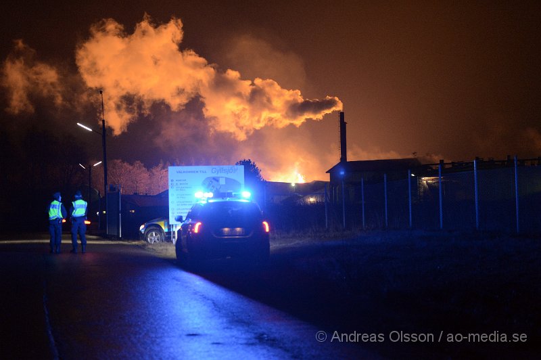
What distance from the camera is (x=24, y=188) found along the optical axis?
73.7 metres

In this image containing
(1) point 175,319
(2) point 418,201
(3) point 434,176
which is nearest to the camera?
(1) point 175,319

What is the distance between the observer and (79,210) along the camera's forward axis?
1936cm

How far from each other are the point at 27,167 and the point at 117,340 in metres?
73.5

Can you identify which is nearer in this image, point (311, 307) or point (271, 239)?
point (311, 307)

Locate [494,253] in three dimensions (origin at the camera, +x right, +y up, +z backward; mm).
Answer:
(4541, -1491, -12984)

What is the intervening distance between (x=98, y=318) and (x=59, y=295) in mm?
2311

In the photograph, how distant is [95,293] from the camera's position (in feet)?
33.8

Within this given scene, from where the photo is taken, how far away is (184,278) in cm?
1259

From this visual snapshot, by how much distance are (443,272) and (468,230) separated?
8730 millimetres

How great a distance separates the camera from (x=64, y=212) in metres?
19.5

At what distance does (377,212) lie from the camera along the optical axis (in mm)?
27906

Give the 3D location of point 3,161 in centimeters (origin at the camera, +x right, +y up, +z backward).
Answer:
(-3092, 216, -7406)

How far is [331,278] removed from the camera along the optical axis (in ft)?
39.4

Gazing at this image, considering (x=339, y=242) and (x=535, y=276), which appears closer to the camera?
(x=535, y=276)

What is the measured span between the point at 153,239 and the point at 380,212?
10006 mm

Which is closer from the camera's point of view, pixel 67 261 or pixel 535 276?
pixel 535 276

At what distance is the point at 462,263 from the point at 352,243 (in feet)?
22.7

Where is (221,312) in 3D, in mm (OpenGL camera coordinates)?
(-649, -1758, -8453)

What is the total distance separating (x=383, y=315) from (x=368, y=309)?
47 cm

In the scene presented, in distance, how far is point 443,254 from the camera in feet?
43.9

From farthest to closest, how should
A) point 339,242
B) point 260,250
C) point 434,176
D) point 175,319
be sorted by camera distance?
point 434,176
point 339,242
point 260,250
point 175,319

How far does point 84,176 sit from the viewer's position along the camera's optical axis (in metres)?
76.1
